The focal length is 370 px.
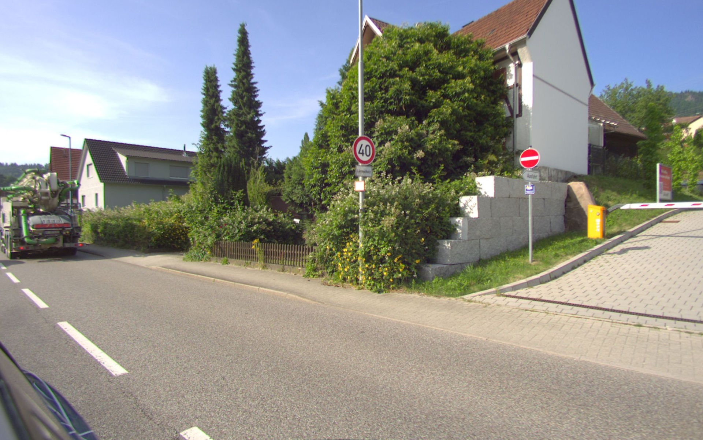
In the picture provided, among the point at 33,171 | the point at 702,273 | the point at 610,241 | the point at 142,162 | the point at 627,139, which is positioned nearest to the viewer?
the point at 702,273

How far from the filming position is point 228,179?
802 inches

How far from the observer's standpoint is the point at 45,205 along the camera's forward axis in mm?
16396

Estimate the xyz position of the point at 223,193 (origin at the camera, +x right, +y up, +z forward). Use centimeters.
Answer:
(-684, 135, 2041)

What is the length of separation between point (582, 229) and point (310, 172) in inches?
362

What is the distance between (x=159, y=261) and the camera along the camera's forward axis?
14323 millimetres

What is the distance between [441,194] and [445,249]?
1.47 metres

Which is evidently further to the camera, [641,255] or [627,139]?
[627,139]

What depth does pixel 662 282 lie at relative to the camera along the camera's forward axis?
6411mm

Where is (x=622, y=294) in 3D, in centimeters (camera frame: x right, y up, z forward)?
(452, -120, 597)

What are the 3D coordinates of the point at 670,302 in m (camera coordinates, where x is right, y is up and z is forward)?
(4.90, -1.22, 5.52)

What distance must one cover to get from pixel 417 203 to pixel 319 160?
5809mm

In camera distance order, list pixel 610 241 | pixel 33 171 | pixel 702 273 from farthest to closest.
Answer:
pixel 33 171 → pixel 610 241 → pixel 702 273

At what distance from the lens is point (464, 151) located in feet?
40.4

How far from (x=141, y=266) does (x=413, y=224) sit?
10.7 meters

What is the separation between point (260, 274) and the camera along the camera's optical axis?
9.89 m

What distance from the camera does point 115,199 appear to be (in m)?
33.4

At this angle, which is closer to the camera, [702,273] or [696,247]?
[702,273]

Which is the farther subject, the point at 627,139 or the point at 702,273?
the point at 627,139

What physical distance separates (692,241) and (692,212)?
20.0ft

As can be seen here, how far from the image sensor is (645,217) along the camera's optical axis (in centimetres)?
1147

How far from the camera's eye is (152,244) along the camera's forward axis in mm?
17277

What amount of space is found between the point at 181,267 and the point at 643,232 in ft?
46.2
